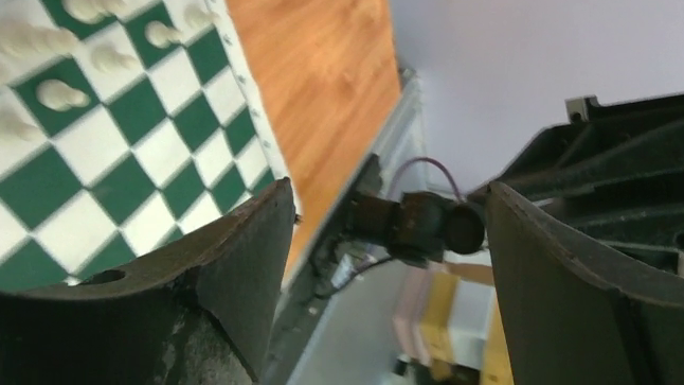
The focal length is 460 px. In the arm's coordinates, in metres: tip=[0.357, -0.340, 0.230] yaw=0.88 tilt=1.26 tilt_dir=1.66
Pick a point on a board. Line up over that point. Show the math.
Board: at (140, 164)
Going straight down, the gripper lands at: (10, 137)
Error right in the image ≈ 0.077 m
Error up in the image ≈ -0.030 m
Image right, in the arm's axes = (cos(yaw), sin(yaw)) = (cos(0.88), sin(0.88)) = (0.637, 0.771)
Image up, in the arm's axes = (-sin(yaw), cos(yaw)) = (-0.771, 0.637)
Move = error right · image right + error up · image up = 0.077 · (0.637, 0.771) + (-0.030) · (-0.771, 0.637) = (0.072, 0.040) m
Goal = tip + move = (0.357, -0.340) + (0.072, 0.040) = (0.429, -0.300) m
Distance to move = √(0.072² + 0.040²) = 0.082 m
Lined up already (within 0.02 m)? 0.082 ≥ 0.02, so no
